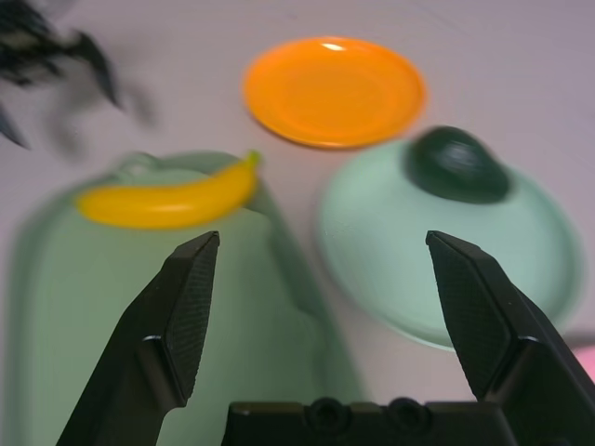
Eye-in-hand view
- foreground pick, the surface at (x=467, y=124) vs the surface at (x=288, y=189): surface at (x=288, y=189)
- foreground pick, the surface at (x=348, y=225) vs the surface at (x=228, y=325): surface at (x=228, y=325)
- foreground pick, the surface at (x=313, y=208) vs the surface at (x=29, y=368): surface at (x=29, y=368)
- measured depth of the surface at (x=84, y=244) (cm): 28.7
- range the surface at (x=84, y=244) to the surface at (x=467, y=124) (cm): 38.1
